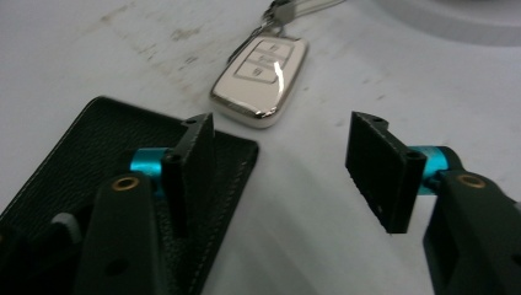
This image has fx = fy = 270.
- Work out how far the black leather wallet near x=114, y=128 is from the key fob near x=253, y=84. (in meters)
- Straight line: 0.080 meters.
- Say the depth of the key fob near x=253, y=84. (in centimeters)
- Close to 14.4 centimeters.
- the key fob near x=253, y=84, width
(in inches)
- Roughly 1.5 inches.
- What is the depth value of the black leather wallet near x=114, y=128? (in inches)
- The camera is 5.7 inches from the black leather wallet near x=114, y=128.
